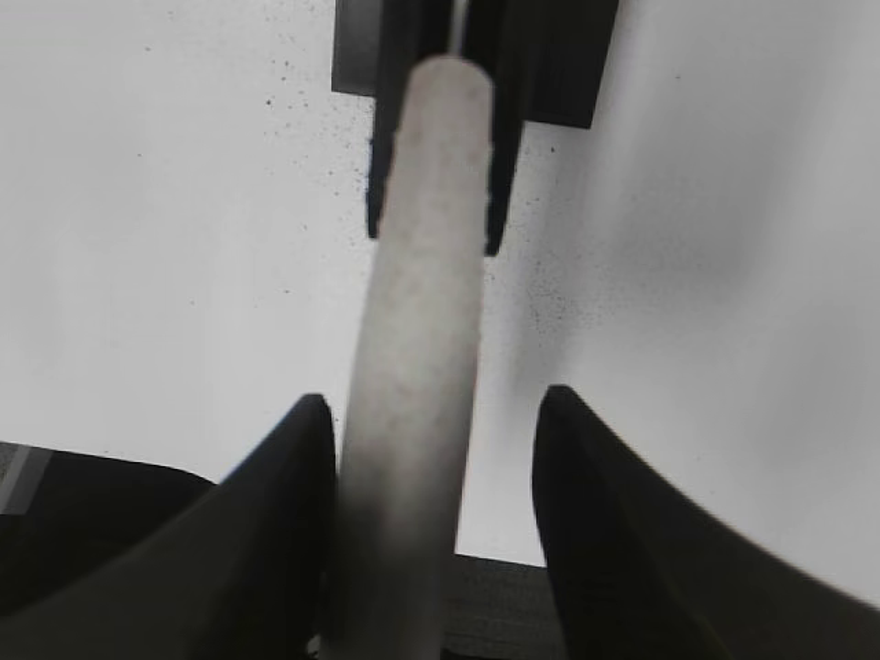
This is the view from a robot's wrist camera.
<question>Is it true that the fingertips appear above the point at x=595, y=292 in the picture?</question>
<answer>no</answer>
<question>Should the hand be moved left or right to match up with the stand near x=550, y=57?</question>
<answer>right</answer>
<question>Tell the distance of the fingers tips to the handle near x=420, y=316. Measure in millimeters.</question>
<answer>52 mm</answer>
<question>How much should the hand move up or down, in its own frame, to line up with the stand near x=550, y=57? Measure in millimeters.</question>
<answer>up 58 mm</answer>
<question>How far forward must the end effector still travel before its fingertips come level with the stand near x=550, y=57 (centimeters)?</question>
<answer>10.2 cm</answer>
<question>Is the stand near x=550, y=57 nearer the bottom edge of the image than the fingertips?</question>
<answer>no</answer>
